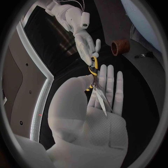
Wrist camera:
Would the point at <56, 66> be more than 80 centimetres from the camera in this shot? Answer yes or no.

yes

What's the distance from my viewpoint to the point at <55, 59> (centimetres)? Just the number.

114

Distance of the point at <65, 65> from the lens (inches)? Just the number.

50

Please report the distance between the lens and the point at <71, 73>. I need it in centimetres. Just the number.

108

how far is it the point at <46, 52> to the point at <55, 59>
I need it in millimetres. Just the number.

347

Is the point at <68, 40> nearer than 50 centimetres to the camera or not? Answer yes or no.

no

